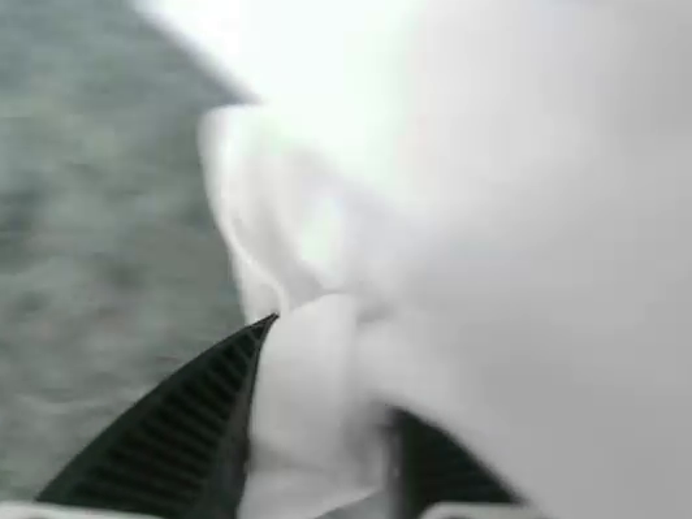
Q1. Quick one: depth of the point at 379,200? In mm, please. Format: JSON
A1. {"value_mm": 152}

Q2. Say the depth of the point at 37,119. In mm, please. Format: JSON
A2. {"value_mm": 114}

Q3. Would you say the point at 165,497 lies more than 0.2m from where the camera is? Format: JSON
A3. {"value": false}

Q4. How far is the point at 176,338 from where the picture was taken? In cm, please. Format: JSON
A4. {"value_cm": 12.5}

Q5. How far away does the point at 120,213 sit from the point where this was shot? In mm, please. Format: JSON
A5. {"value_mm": 119}

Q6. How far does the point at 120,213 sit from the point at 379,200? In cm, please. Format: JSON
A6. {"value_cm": 6.4}

